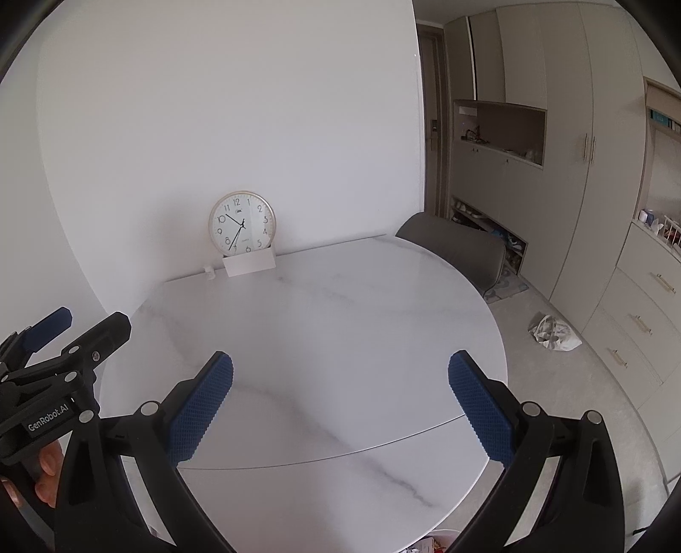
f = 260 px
Of the two, the round marble table seen at x=324, y=340 and the spot at x=158, y=291, the one nearest the camera is the round marble table seen at x=324, y=340.
From the lens, the grey chair seen at x=456, y=248 is about 92.3 cm away.
The z-distance from the camera to the spot at x=496, y=402 is 7.0 cm.
The depth of the spot at x=182, y=326 is 74.3 cm.
